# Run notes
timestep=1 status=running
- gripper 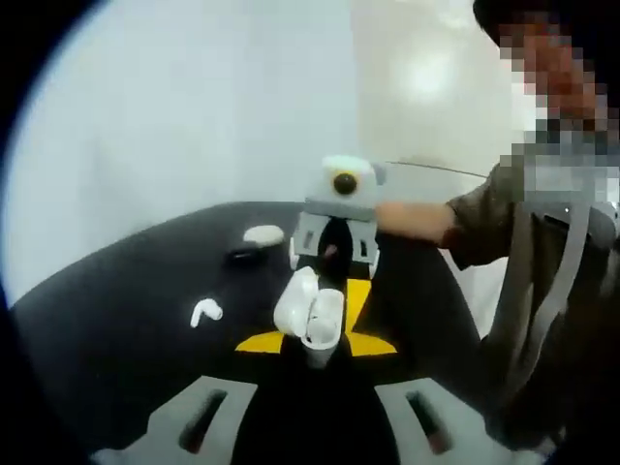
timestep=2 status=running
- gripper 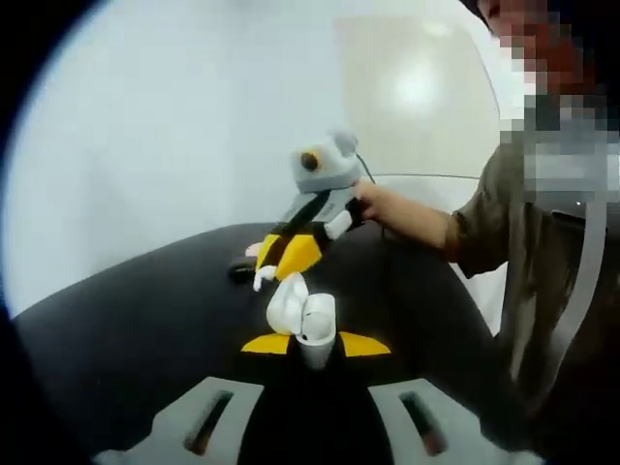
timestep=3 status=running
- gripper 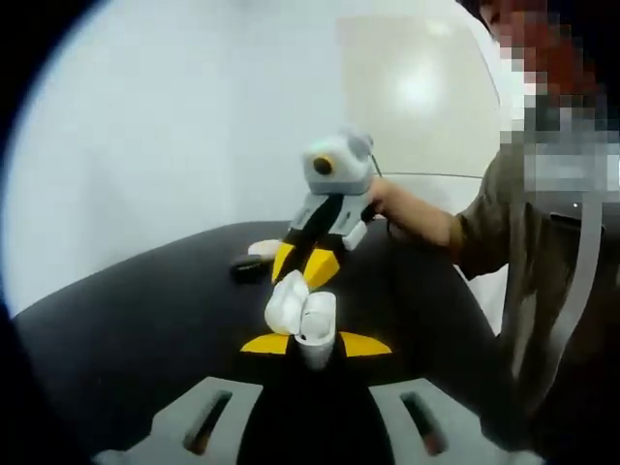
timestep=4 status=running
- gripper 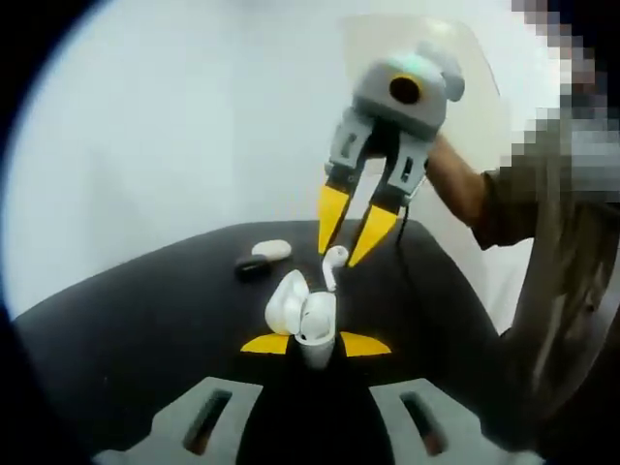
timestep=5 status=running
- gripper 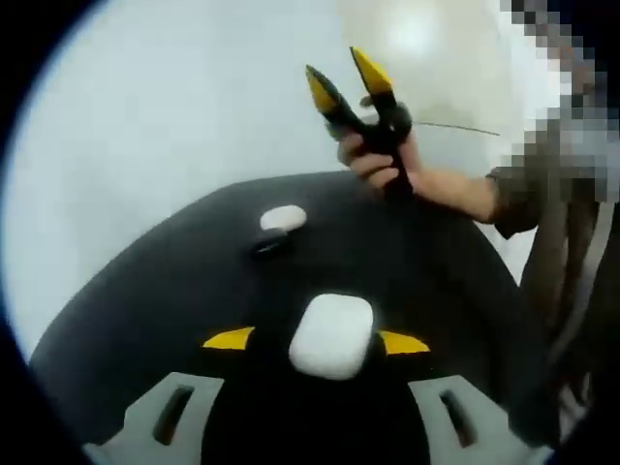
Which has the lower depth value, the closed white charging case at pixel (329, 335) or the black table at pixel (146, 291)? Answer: the closed white charging case
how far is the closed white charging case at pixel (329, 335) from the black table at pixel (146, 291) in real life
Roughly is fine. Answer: around 242 mm
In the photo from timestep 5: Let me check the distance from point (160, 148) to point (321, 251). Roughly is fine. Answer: around 554 mm
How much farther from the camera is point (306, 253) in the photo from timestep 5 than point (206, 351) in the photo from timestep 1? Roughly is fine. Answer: 108 mm
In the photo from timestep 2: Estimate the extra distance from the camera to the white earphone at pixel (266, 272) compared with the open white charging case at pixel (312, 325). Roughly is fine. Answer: around 83 mm
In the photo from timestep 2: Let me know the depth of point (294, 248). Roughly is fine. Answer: around 187 mm
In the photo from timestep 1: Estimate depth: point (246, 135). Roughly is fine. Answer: around 703 mm
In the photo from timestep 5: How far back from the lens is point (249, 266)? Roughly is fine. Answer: around 217 mm
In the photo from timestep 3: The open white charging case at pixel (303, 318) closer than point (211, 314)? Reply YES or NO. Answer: YES
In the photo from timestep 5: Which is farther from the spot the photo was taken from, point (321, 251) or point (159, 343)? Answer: point (321, 251)
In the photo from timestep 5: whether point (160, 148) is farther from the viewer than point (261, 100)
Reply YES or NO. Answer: NO
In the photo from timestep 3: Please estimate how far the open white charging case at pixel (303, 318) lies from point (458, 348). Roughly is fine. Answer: around 112 mm
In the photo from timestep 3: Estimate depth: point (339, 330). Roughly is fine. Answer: around 147 mm
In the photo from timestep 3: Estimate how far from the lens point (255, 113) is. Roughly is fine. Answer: around 687 mm
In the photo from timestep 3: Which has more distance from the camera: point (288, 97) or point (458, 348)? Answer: point (288, 97)
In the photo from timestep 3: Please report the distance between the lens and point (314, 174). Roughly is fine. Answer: around 230 mm
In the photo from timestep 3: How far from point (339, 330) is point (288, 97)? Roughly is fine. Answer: around 781 mm
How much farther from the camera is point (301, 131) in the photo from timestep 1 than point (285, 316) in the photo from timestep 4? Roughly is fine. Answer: 548 mm
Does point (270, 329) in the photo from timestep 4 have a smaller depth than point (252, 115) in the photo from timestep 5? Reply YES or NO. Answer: YES
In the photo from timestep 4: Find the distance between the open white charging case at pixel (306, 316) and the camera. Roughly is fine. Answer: around 106 mm
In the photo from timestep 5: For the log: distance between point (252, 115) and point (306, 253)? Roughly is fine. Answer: around 612 mm
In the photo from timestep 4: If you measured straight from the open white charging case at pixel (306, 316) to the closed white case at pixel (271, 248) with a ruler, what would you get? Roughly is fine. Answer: around 218 mm
